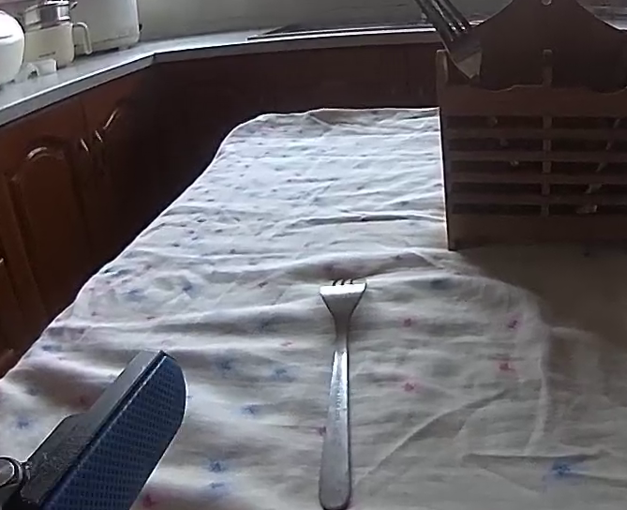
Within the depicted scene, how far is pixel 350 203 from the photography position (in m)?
0.494

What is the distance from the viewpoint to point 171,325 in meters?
0.351

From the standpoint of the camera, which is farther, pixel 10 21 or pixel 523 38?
pixel 10 21

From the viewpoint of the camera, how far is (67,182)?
1.210 meters

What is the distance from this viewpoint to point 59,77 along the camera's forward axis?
1283 millimetres

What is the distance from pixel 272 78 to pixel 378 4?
62.0 centimetres

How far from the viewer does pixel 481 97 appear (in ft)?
1.138

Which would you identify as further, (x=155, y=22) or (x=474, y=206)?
(x=155, y=22)

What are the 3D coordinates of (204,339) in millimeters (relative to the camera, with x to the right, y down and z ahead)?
(-64, 50, 333)

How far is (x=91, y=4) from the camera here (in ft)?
5.419

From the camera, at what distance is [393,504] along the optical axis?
8.38 inches

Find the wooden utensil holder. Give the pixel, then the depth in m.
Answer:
[547,162], 0.352 m

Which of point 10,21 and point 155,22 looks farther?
point 155,22

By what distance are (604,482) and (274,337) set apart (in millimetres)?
193

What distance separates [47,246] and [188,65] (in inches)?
25.41

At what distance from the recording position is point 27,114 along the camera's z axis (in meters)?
1.058

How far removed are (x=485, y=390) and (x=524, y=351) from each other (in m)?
0.037

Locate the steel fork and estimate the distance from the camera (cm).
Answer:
[338,397], 27.6 cm

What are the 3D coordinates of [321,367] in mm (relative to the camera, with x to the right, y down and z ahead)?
(3, 59, 301)
